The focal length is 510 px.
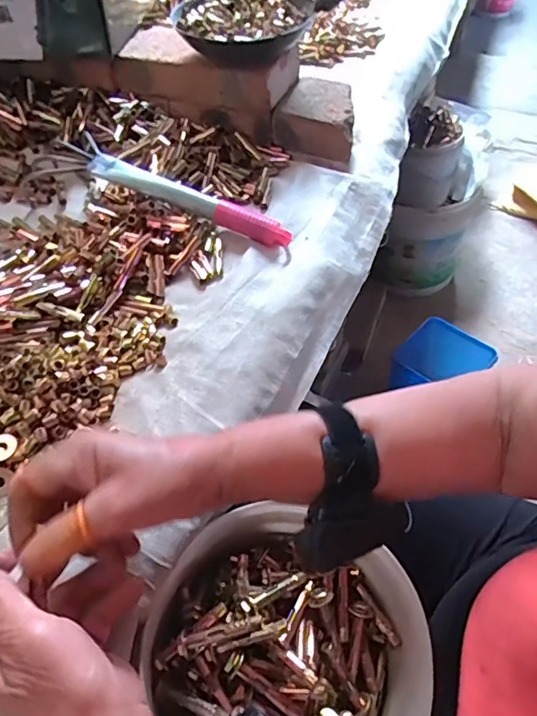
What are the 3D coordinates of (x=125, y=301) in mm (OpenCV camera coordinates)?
(-141, -56, 501)

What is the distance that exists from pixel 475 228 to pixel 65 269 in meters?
1.150

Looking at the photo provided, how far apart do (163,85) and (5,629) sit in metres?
0.662

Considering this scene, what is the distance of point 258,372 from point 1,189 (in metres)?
0.416

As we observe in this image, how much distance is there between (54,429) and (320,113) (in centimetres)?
49.4

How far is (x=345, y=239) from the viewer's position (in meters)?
0.585

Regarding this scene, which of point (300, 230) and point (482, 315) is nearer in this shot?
point (300, 230)

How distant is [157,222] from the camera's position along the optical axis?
21.22 inches

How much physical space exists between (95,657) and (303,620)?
0.690ft

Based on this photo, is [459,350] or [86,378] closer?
[86,378]

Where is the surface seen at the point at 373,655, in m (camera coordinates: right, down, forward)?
(0.090, 0.255, 0.436)

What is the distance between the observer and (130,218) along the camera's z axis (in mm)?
534

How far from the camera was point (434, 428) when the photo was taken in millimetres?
322

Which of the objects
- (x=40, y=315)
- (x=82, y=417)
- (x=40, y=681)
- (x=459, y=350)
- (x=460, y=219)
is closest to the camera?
(x=40, y=681)

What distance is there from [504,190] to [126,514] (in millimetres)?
1477

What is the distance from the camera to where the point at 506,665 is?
0.859 ft

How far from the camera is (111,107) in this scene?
2.219 feet

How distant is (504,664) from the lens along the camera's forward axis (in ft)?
0.864

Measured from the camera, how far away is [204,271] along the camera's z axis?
52.5 centimetres

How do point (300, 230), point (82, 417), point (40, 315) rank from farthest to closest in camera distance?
point (300, 230) → point (40, 315) → point (82, 417)

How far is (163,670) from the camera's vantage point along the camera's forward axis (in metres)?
0.385

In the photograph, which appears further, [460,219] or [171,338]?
[460,219]

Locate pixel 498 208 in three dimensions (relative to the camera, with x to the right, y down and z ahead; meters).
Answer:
(0.655, -0.427, 1.452)
